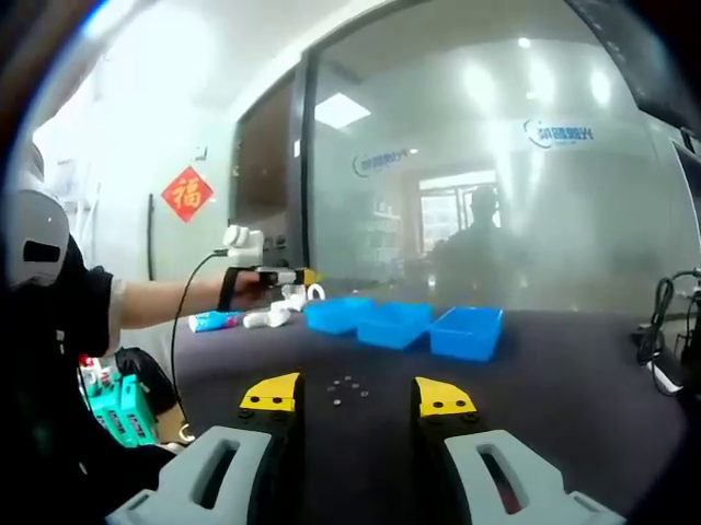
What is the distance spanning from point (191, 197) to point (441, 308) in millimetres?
1812

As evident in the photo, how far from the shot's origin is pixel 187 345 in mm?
415

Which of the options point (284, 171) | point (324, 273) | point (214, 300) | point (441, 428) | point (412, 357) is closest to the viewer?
point (441, 428)

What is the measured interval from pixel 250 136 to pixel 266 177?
0.538 meters

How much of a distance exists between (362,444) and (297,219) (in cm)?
97.9

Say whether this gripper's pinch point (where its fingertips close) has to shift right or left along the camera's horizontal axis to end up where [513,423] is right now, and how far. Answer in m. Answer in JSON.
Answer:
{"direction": "right", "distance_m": 0.148}

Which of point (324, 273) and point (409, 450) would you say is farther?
point (324, 273)

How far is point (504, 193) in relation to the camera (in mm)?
555

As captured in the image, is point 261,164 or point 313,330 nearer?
point 313,330

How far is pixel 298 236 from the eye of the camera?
3.364 feet

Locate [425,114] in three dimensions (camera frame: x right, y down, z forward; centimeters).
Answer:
(21.5, -54.0, 65.3)

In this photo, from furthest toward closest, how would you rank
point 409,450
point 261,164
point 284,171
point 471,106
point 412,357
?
point 261,164 > point 284,171 > point 471,106 > point 412,357 > point 409,450

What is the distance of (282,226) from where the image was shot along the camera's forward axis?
4.285 feet

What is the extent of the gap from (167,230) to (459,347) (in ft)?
6.133

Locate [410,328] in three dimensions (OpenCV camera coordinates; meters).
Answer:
(0.089, 0.111, 0.425)

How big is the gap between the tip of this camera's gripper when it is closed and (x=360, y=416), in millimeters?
154

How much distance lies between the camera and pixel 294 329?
570mm

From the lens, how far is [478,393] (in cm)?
24.4

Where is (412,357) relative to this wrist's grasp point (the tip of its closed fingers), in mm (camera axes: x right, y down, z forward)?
(74, 97, 254)

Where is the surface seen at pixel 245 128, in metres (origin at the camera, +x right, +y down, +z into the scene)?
(-0.987, -1.191, 1.503)

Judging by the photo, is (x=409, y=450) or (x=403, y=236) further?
(x=403, y=236)

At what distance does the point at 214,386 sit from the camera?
0.269m

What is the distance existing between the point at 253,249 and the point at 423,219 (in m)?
0.542

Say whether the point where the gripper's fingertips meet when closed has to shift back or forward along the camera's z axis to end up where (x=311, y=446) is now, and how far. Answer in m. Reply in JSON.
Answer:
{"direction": "forward", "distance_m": 0.050}

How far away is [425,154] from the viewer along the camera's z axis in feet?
2.241

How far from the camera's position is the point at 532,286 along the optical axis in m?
0.535

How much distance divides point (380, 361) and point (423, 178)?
583 millimetres
